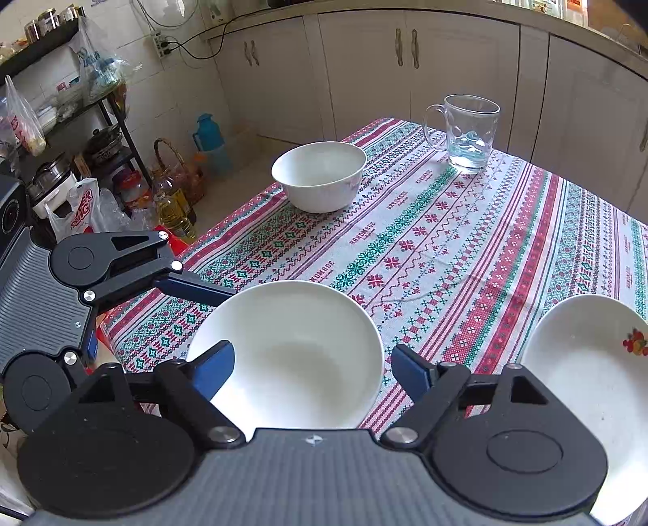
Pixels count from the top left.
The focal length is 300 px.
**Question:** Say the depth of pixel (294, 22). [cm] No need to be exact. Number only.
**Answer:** 92

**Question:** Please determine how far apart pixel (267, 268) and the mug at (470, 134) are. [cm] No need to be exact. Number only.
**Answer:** 31

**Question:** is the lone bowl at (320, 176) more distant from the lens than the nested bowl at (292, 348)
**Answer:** yep

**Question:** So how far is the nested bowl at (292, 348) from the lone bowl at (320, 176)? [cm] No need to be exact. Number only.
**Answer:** 27

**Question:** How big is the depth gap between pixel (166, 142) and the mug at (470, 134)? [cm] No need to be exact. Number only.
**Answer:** 92

